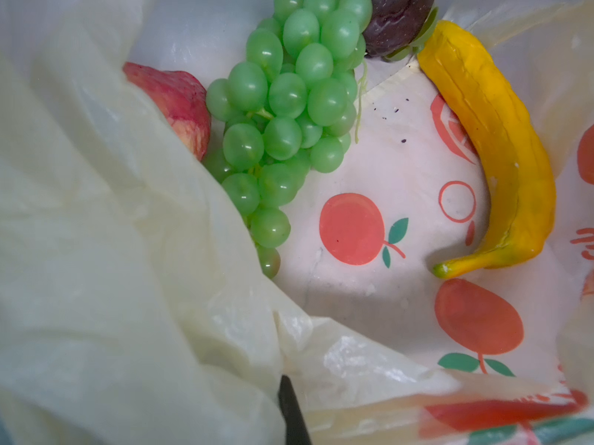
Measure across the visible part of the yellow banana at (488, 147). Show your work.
Actual span ≈ 13.5 cm
Opposite edges: (481, 43), (497, 267)
Apparent span = √((497 - 481)² + (267 - 43)²) = 225 px
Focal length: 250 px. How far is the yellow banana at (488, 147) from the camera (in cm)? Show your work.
Depth = focal length × actual span / apparent span = 250 × 13.5 / 225 = 15.0 cm
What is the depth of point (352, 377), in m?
0.088
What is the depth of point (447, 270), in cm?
14.7
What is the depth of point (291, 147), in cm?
11.3
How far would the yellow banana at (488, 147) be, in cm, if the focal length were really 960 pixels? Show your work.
Depth = focal length × actual span / apparent span = 960 × 13.5 / 225 = 57.6 cm
